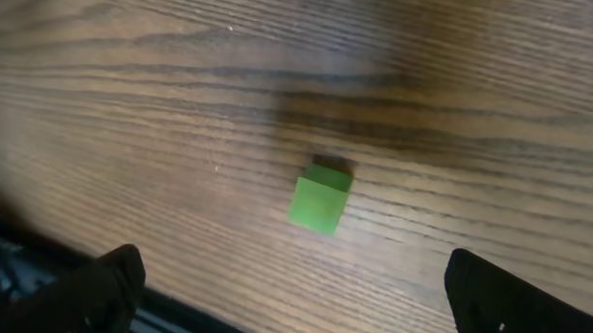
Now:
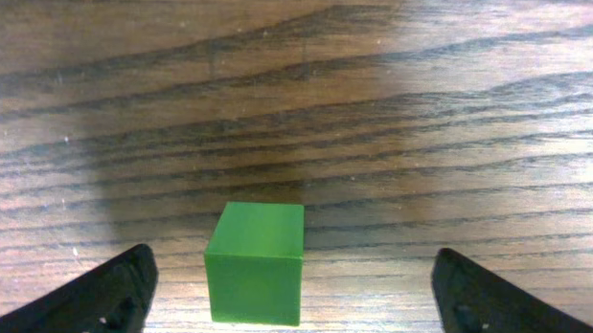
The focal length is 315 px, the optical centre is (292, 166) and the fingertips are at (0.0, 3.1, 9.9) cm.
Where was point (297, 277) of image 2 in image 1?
[341, 208]
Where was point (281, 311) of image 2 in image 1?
[327, 222]
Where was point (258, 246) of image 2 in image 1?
[326, 182]
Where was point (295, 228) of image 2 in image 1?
[347, 182]
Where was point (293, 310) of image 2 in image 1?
[334, 224]
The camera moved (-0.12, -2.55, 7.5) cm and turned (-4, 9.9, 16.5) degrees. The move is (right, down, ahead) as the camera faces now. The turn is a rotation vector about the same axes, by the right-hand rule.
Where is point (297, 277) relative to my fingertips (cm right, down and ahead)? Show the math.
In image 1: (341, 208)
Lens distortion: small
Corrected for the turn = (341, 208) rotated by (4, -9.9, -16.5) degrees = (293, 178)
Parallax in y = 178 - 277 = -99 px
Pixels from centre = 178 - 166 = 12 px
Depth = (focal length × move down - pixels from centre × move ahead) / parallax = (315 × (-2.55) - 12 × 7.5) / (-99) = (-803.25 - 90) / (-99) = -893.25 / (-99) = 9.0 cm
Right of the camera = (x - centre x) × depth / focal length = (297 - 292) × 9.0 / 315 = 0.1 cm
Down from the camera = (y - centre y) × depth / focal length = (277 - 166) × 9.0 / 315 = 3.2 cm
From the fingertips = (right, down, depth) - fingertips = (0.1, 3.2, 9.0) - (0.0, 3.1, 9.9) = (0.1, 0.1, -0.9) cm
Between the fingers? yes
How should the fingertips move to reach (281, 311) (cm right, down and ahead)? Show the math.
In image 1: (327, 222)
Lens distortion: small
Corrected for the turn = (327, 222) rotated by (4, -9.9, -16.5) degrees = (284, 195)
Parallax in y = 195 - 311 = -116 px
Pixels from centre = 195 - 166 = 29 px
Depth = (focal length × move down - pixels from centre × move ahead) / parallax = (315 × (-2.55) - 29 × 7.5) / (-116) = (-803.25 - 217.5) / (-116) = -1020.75 / (-116) = 8.8 cm
Right of the camera = (x - centre x) × depth / focal length = (281 - 292) × 8.8 / 315 = -0.3 cm
Down from the camera = (y - centre y) × depth / focal length = (311 - 166) × 8.8 / 315 = 4.1 cm
From the fingertips = (right, down, depth) - fingertips = (-0.3, 4.1, 8.8) - (0.0, 3.1, 9.9) = (-0.3, 1.0, -1.1) cm
Between the fingers? yes
